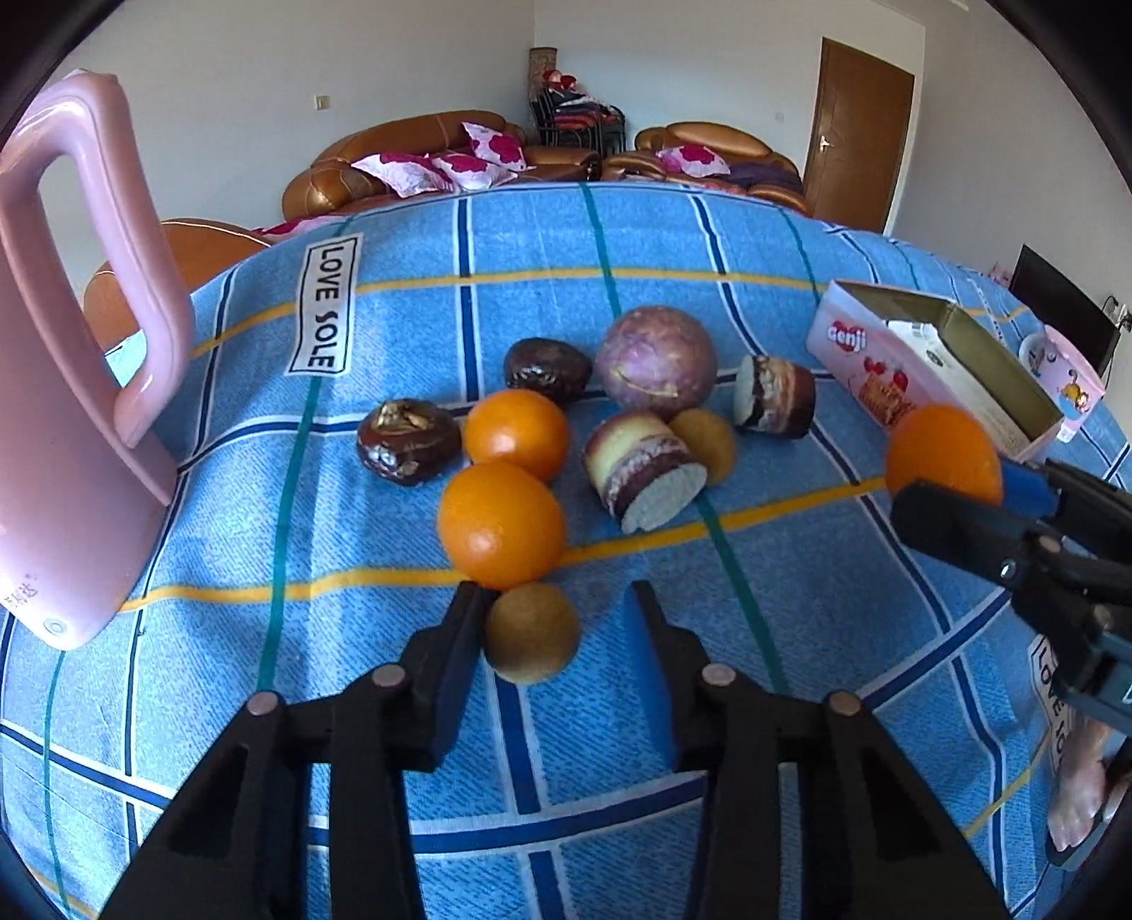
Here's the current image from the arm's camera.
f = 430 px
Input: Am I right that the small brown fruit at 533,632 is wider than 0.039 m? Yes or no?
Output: no
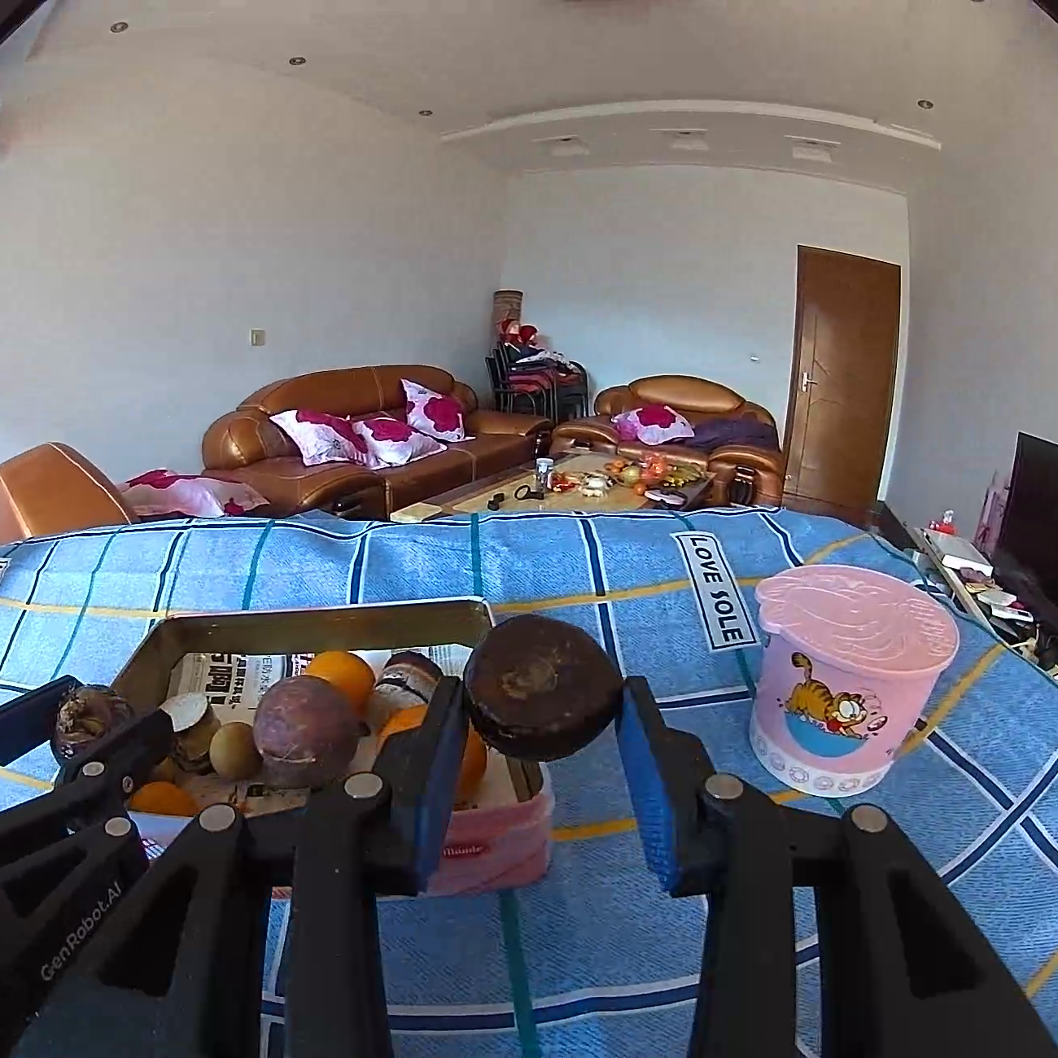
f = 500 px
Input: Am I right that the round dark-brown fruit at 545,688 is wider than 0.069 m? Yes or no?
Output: no
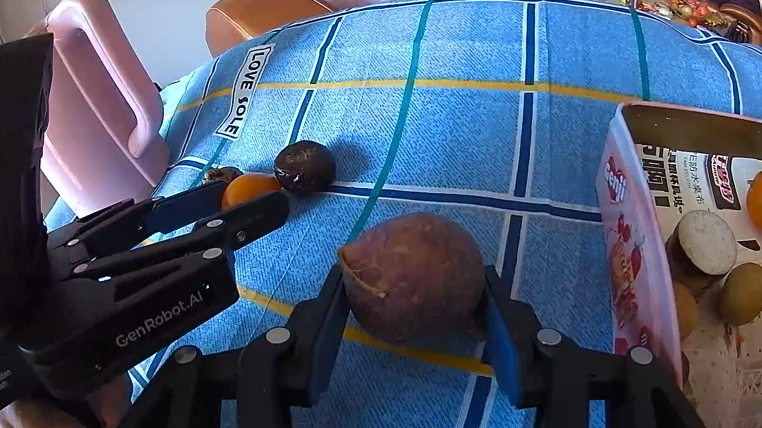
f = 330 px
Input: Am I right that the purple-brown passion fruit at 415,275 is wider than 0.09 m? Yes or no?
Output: no
